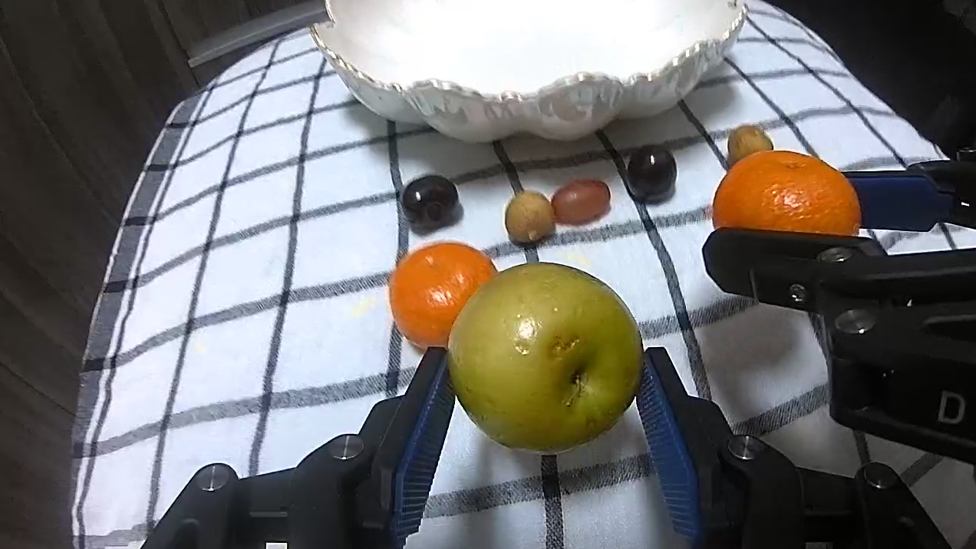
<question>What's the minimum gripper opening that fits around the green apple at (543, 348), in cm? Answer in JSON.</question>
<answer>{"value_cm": 4.4}</answer>
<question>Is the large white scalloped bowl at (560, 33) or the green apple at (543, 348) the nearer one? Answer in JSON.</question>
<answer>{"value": "green apple"}</answer>
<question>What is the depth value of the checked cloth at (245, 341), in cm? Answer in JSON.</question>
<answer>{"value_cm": 18.6}</answer>
